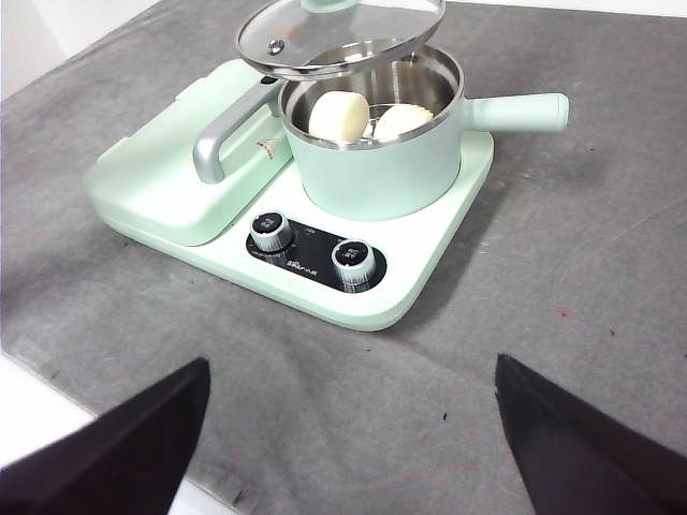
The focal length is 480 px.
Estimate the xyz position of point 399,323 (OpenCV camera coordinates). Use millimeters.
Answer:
(41, 58, 415)

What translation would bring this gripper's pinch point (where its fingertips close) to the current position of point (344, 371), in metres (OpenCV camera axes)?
(-0.008, 0.065, 0.271)

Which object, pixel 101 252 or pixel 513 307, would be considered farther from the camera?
pixel 101 252

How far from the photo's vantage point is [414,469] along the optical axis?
0.339 m

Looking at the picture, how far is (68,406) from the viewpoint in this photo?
41.5 centimetres

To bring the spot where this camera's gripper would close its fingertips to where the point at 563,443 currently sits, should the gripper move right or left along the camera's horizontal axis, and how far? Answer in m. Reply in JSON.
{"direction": "right", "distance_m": 0.038}

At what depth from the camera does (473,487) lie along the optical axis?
12.79 inches

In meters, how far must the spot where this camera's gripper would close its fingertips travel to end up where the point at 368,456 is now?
0.253

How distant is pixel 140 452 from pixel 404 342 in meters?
0.326

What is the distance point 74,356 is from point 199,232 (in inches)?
6.56

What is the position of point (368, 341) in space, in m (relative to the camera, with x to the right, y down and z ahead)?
(0.014, 0.073, 0.409)

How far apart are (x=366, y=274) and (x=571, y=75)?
16.74 inches

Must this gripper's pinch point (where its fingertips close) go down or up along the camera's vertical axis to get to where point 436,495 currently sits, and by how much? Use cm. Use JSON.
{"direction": "down", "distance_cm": 13.1}

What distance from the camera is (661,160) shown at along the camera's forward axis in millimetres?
491

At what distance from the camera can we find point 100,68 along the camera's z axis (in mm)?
838

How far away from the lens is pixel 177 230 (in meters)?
0.425

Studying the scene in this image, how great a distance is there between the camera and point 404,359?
392 mm

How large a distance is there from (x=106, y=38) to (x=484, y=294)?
0.887m

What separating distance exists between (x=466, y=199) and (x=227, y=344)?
0.816ft

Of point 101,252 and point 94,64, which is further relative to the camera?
point 94,64

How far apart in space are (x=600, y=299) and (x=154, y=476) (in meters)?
0.391

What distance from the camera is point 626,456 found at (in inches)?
3.01

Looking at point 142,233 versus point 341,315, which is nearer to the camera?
point 341,315

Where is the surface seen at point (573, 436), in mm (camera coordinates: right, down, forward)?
(39, 32, 86)

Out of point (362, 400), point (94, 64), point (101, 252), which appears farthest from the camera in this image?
point (94, 64)

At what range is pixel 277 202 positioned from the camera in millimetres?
461

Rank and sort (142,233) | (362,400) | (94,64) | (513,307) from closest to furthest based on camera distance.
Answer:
(362,400)
(513,307)
(142,233)
(94,64)
